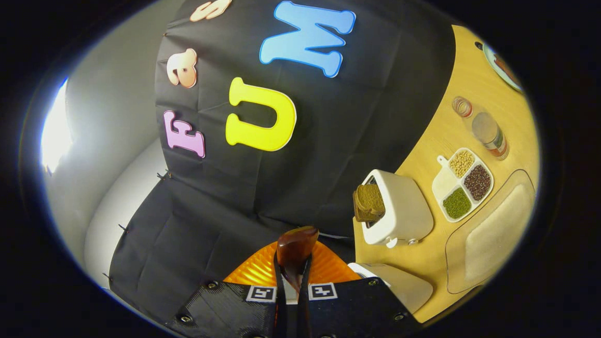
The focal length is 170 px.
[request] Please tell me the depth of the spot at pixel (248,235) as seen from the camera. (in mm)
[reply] 1044
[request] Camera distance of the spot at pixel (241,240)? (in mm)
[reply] 1043
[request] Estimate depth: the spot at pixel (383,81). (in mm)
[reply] 447
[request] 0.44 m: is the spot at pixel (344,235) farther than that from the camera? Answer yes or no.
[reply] yes
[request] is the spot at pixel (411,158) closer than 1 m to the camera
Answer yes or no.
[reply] yes
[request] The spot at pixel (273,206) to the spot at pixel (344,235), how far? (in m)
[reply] 0.489
